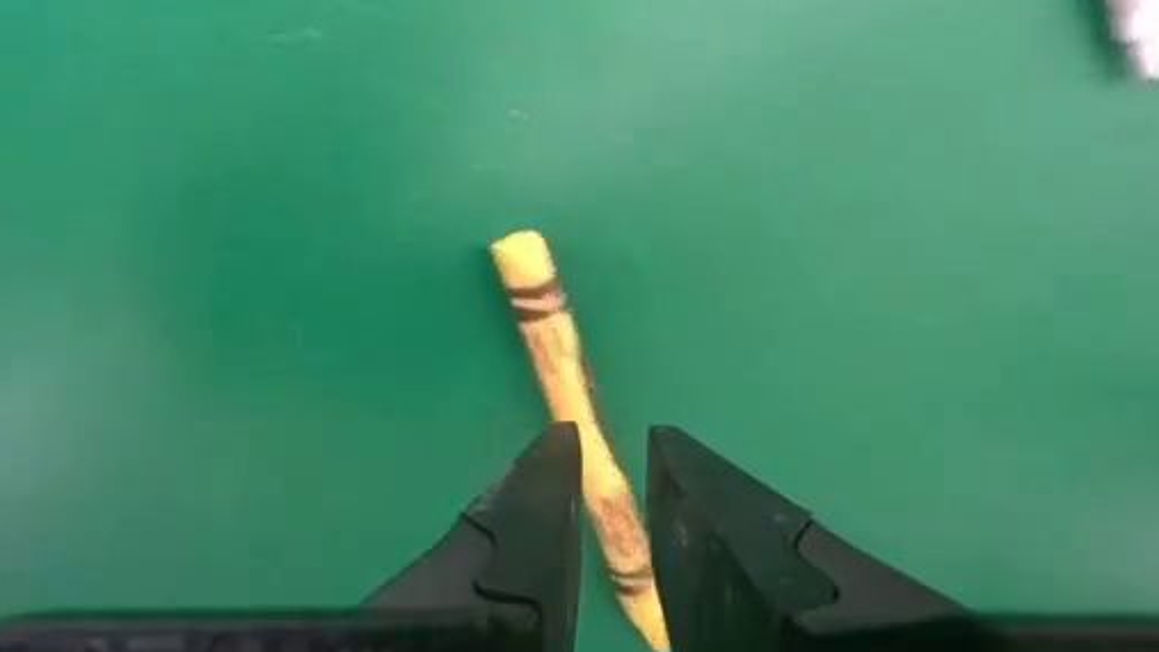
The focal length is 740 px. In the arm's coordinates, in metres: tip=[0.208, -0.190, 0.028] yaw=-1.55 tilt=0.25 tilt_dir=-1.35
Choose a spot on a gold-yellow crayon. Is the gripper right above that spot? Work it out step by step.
Gold-yellow crayon: at (520, 252)
Going straight down, the gripper lands at: (570, 393)
Error right in the image ≈ -0.008 m
Error up in the image ≈ 0.025 m
Image right, in the arm's axes = (cos(yaw), sin(yaw)) = (cos(-1.55), sin(-1.55)) = (0.021, -1.000)
Image up, in the arm's axes = (-sin(yaw), cos(yaw)) = (1.000, 0.021)
Move = error right * image right + error up * image up = -0.008 * (0.021, -1.000) + 0.025 * (1.000, 0.021) = (0.025, 0.009) m
New position = tip + move = (0.208, -0.190) + (0.025, 0.009) = (0.233, -0.181) m
Length of the move = sqrt(0.025^2 + 0.009^2) = 0.027 m
Lined up (within 0.02 m)? 0.027 >= 0.02, so no
